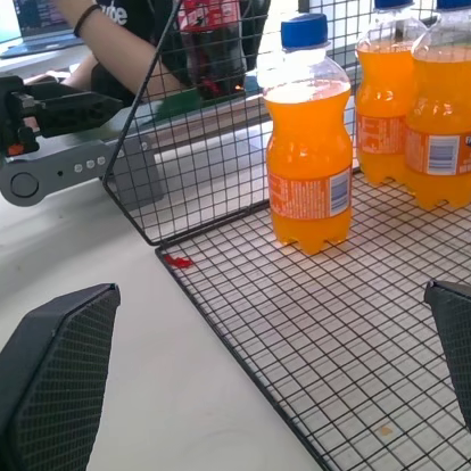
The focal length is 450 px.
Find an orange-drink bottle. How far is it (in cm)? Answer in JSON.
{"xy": [306, 88], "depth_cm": 28.8}
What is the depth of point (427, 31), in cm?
32.6
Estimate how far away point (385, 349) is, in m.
0.260
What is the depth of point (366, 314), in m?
0.285
